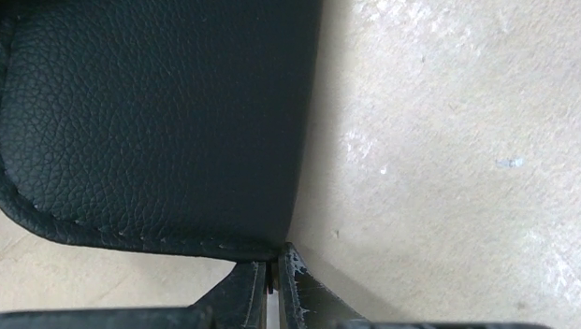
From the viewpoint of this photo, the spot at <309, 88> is 0.144 m away.
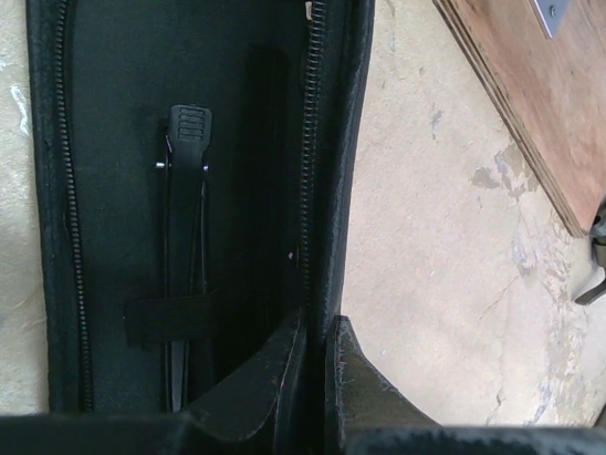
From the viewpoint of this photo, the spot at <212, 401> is 0.081 m away.
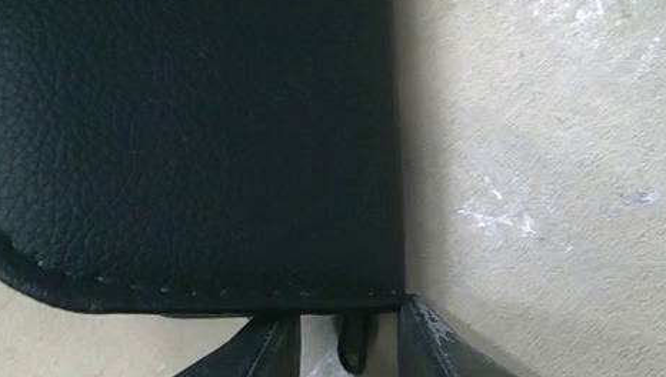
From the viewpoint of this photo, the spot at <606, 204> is 0.136 m away.
